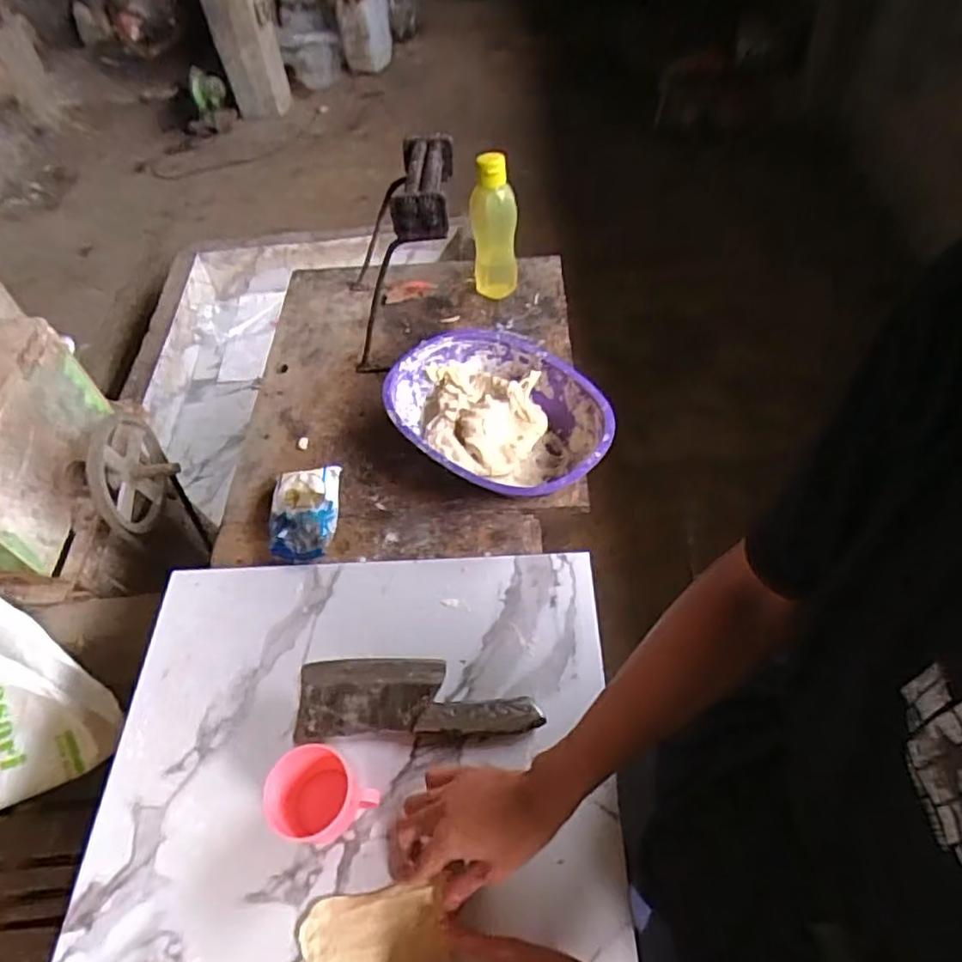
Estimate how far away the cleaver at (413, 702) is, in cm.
64.9
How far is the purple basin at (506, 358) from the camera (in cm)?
84.8
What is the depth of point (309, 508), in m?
0.79
